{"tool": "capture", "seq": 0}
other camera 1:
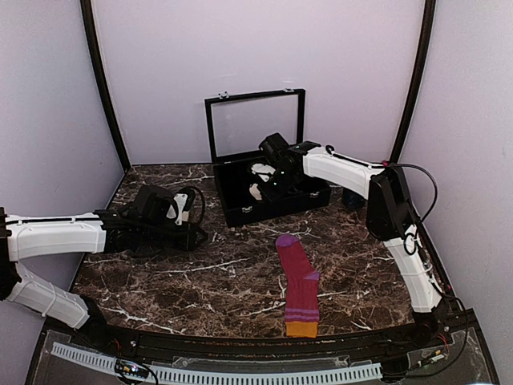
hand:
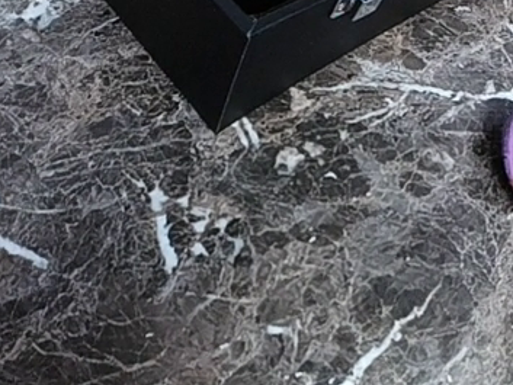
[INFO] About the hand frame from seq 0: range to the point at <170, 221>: 22 centimeters.
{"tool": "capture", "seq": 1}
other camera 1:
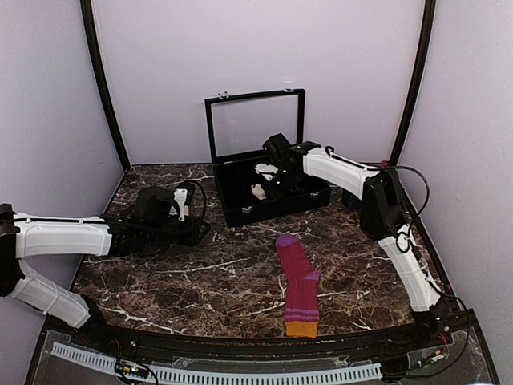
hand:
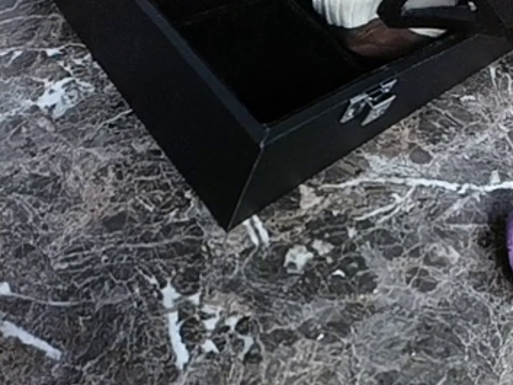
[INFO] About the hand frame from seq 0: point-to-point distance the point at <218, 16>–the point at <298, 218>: 10 centimeters.
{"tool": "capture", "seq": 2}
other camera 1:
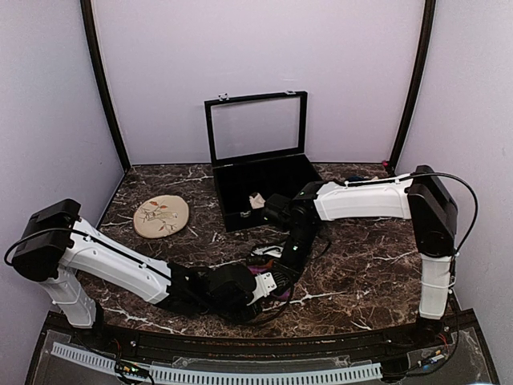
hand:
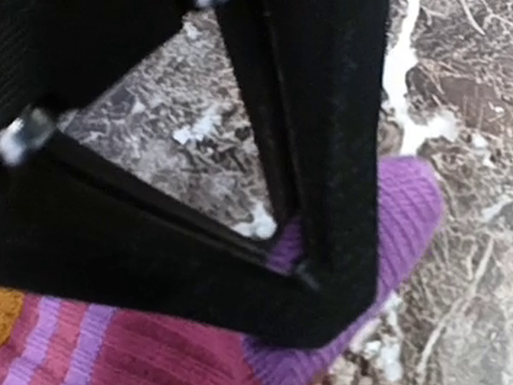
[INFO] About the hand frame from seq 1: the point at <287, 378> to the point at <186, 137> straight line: 12 centimeters.
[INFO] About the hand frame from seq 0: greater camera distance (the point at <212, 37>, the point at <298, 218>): The point at <298, 218>.
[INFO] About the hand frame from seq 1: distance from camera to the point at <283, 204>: 26 centimeters.
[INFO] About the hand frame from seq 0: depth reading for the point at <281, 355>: 21 centimeters.
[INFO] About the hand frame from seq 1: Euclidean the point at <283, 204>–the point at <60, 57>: 16 centimeters.
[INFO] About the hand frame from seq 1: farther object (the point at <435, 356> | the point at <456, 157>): The point at <456, 157>.
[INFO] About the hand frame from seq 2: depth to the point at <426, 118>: 15 centimeters.
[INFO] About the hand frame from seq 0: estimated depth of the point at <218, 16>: 18 centimeters.
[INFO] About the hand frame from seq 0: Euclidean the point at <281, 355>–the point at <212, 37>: 14 centimeters.
